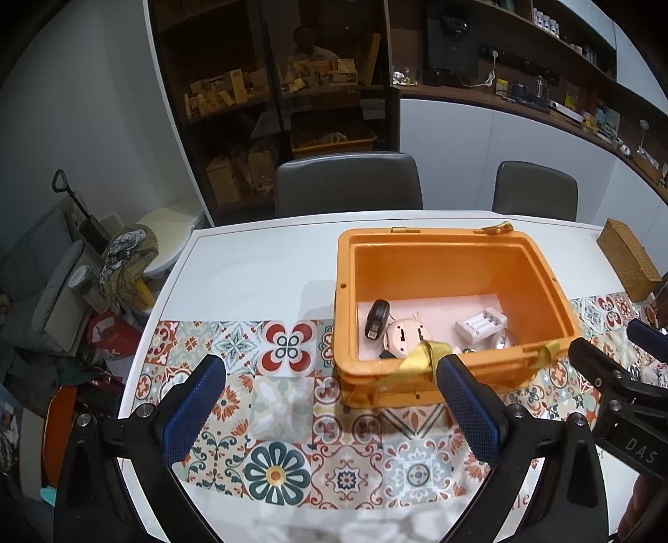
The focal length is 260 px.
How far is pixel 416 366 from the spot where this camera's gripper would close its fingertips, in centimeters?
10.8

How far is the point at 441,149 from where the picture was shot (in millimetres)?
808

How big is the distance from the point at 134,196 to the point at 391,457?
1861 millimetres

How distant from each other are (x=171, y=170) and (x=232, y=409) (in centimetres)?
144.8

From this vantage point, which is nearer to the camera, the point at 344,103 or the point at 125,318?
the point at 344,103

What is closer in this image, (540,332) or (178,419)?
(178,419)

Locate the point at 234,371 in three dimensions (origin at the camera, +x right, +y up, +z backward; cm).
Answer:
(-15.1, -13.7, -36.8)

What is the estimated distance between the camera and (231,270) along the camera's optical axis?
518mm

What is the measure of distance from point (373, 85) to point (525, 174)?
0.614m

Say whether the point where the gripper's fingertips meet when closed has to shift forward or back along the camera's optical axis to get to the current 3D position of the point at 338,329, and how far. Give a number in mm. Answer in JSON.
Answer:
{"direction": "forward", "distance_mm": 108}

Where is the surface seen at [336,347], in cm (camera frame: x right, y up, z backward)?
(0.5, -5.7, -22.5)

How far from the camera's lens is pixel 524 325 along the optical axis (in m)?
0.300

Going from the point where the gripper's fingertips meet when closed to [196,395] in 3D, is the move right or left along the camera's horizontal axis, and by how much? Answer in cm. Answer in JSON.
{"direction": "left", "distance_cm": 5.0}

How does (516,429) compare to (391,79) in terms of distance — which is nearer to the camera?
(516,429)

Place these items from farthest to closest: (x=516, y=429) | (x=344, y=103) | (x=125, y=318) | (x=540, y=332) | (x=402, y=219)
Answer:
1. (x=125, y=318)
2. (x=344, y=103)
3. (x=402, y=219)
4. (x=540, y=332)
5. (x=516, y=429)

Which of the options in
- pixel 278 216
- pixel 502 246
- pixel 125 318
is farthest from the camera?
pixel 125 318

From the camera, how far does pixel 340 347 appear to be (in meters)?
0.226

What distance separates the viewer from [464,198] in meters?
0.962

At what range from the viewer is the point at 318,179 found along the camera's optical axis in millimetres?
602

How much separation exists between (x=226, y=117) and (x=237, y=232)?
0.930m

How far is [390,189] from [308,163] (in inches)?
8.60

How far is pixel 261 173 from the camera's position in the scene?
1.058 m

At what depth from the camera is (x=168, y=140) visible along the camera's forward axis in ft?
3.440

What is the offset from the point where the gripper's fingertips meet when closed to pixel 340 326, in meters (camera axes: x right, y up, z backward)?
(0.009, -0.005, -0.110)

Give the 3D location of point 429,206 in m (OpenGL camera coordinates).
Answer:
(0.417, 0.328, -0.994)

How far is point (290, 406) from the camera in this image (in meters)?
0.327

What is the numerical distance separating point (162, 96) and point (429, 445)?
1.259m
